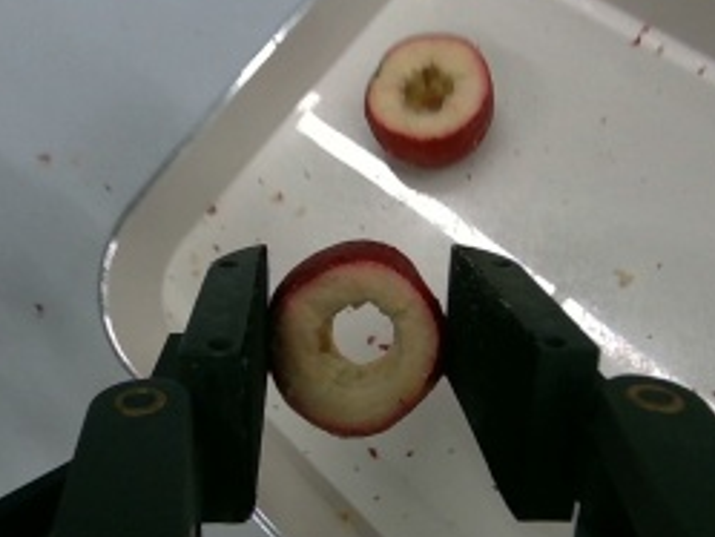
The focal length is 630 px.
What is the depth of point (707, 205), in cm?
13.4
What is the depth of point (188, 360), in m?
0.071
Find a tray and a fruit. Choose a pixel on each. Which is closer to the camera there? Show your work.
Tray: pixel (684, 176), depth: about 13.6 cm
Fruit: pixel (351, 397), depth: about 8.1 cm
Compare the depths: 8.1 < 13.6
Closer: fruit
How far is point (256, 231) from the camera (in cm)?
16.4
